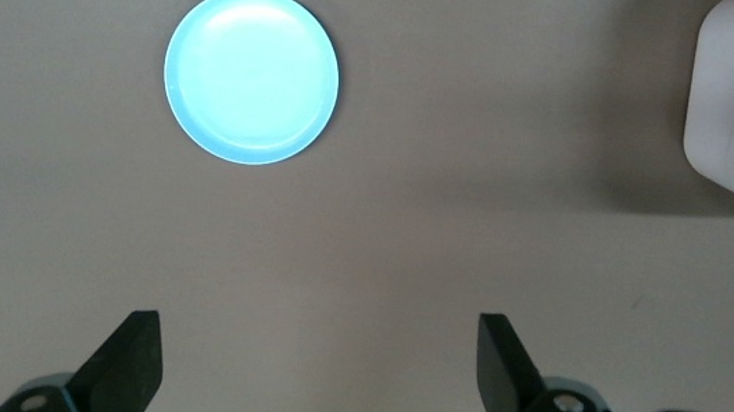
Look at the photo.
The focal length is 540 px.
**Camera frame question: should the TCP go up or down to point at the blue plate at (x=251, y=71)?**
Up

**How far should you strafe to line up with the blue plate in cm? Round it.**
Left 10 centimeters

**Checking: how far is the blue plate from my camera right now in cm? Round it.**
58 centimeters

